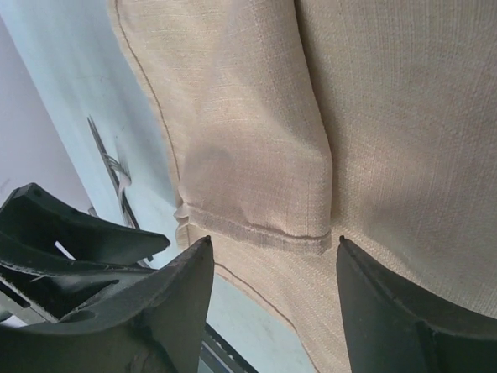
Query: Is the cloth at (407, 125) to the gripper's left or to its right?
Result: Looks like right.
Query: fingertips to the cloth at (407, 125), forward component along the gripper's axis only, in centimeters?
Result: The cloth at (407, 125): 1.5 cm.
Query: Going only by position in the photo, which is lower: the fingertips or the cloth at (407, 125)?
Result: In the photo, the fingertips appear lower than the cloth at (407, 125).
